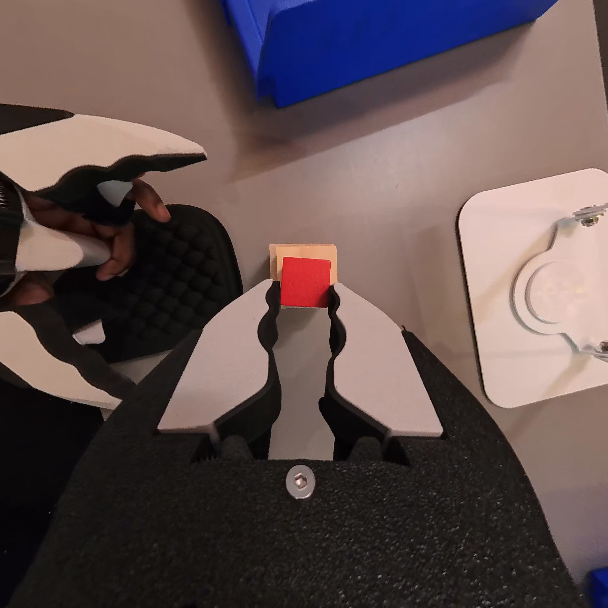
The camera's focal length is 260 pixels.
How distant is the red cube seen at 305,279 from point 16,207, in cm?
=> 14.8 cm
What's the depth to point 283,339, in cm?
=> 25.7 cm
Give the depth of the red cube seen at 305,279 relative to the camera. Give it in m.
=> 0.132 m
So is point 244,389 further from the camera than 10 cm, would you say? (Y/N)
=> N
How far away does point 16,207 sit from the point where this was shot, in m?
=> 0.127 m
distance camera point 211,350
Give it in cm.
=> 8.4 cm
